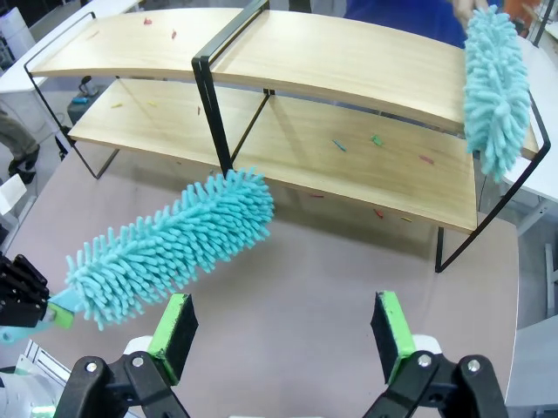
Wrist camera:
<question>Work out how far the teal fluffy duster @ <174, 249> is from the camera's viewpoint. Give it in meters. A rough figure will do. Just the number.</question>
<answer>0.35</answer>
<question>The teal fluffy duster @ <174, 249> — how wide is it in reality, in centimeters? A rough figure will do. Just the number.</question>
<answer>9</answer>
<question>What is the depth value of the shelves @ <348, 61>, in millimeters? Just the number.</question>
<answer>333</answer>
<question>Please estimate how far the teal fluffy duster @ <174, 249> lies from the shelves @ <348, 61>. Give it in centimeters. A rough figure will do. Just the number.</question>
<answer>30</answer>
